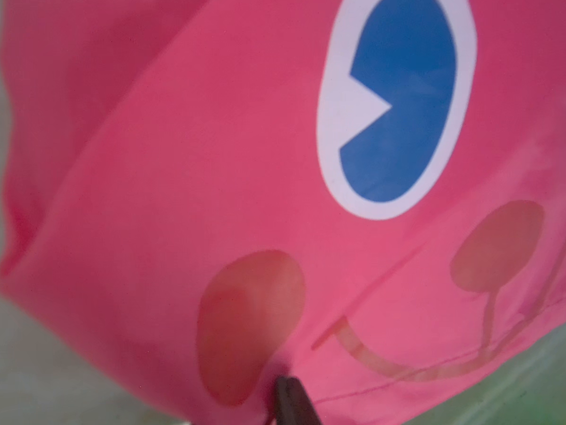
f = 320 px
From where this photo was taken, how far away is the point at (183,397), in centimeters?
8.3 cm.
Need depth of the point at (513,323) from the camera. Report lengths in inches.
6.2 in.
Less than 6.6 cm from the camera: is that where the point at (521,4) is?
No.
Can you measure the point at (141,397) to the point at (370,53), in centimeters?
9.7 cm.
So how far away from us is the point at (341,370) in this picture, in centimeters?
10.8 cm.
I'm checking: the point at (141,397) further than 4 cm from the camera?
Yes.
